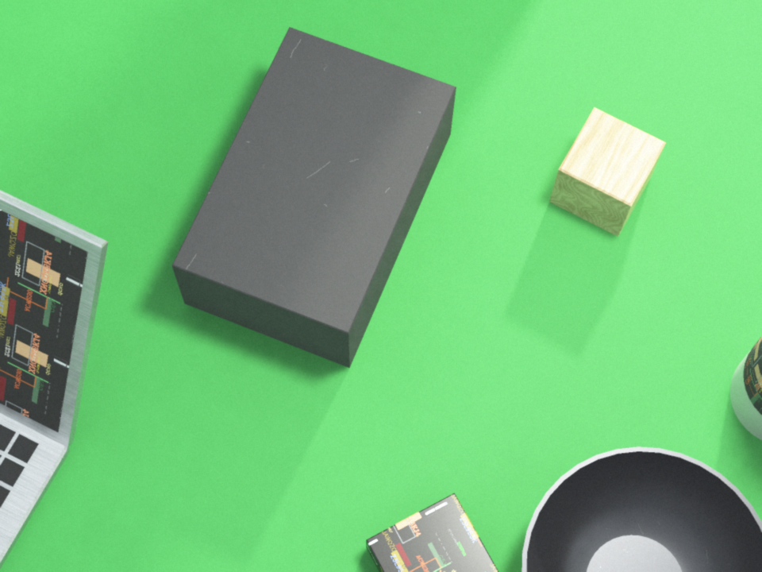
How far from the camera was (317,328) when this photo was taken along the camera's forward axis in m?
1.001

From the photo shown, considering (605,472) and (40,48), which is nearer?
(605,472)

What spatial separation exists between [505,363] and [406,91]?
21.3cm

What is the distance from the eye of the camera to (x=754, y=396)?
100.0cm

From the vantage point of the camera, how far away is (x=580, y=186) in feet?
3.469

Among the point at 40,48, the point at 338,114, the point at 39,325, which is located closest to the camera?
the point at 39,325

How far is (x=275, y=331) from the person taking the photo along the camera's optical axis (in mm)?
1047

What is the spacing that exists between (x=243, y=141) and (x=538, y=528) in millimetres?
345

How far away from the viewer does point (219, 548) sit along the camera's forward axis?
100.8cm

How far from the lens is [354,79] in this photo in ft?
3.462

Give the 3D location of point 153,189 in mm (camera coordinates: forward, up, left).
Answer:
(1108, 74, 176)

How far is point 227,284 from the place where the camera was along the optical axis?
99.6cm

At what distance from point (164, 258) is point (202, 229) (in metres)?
0.087

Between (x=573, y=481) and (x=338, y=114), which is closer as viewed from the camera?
(x=573, y=481)

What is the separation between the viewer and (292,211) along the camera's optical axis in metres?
1.017

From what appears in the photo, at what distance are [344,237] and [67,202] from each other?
0.236m

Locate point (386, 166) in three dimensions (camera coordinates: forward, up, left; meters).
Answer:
(1.030, 0.086, -0.004)

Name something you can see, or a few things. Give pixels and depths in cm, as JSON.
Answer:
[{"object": "cube", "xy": [606, 171], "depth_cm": 105.1}]
